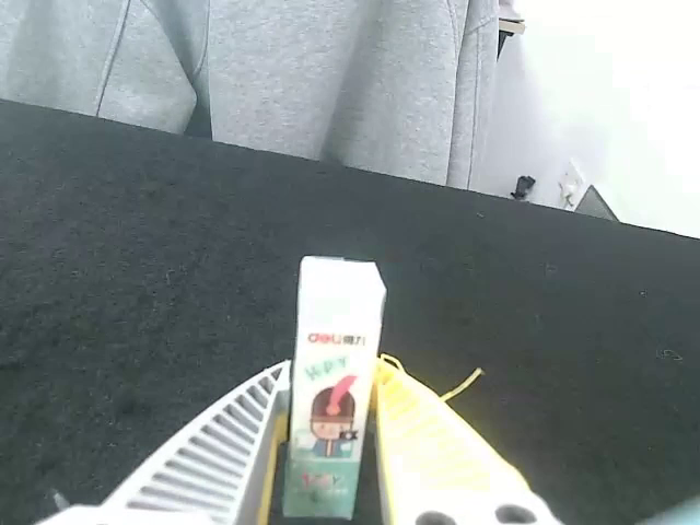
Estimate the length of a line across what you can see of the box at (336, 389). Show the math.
Actual size ≈ 1.8 cm
Opposite edges: (292, 386), (369, 392)
Apparent size = √((369 − 292)² + (392 − 386)²) = 77 px
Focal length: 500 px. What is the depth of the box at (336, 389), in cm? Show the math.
Distance from the camera = focal length × actual size / apparent size = 500 × 1.8 / 77 = 11.7 cm
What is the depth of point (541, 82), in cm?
175.4
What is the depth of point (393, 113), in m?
0.632
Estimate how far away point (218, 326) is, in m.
0.277
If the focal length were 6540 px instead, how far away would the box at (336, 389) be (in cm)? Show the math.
Distance from the camera = focal length × actual size / apparent size = 6540 × 1.8 / 77 = 152.9 cm
